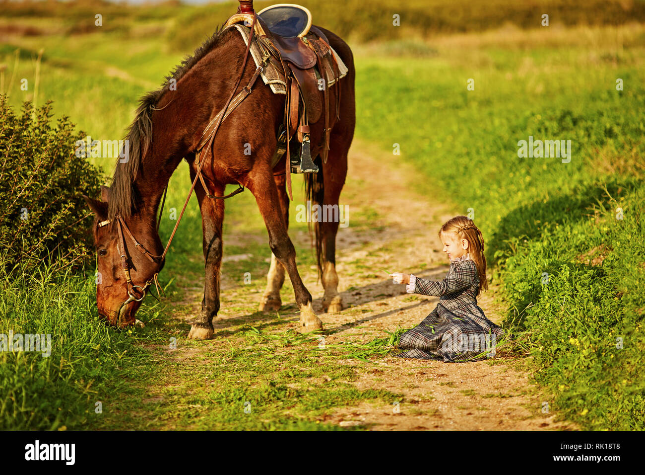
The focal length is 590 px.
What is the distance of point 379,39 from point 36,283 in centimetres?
2518

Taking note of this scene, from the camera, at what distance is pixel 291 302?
6207 mm

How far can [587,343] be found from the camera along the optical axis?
4.03 metres

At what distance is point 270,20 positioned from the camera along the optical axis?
5.86m

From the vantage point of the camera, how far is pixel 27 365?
372cm

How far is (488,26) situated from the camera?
86.9 ft

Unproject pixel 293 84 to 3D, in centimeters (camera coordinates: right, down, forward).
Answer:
(-25, -132, 511)

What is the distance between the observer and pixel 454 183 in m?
9.91

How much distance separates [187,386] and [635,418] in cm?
283

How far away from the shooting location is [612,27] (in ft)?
65.2

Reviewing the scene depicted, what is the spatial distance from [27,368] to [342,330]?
101 inches

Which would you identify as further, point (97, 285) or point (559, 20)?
point (559, 20)

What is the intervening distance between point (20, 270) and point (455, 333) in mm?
3720

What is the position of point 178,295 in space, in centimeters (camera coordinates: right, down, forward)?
(-153, 61, 625)

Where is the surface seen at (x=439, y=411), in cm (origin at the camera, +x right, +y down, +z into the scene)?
(72, 107, 363)

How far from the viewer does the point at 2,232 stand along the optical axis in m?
5.15

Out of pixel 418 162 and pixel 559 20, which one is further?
pixel 559 20

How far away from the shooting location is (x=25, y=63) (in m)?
21.3

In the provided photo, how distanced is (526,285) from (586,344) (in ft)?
3.65

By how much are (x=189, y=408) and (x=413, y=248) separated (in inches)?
175
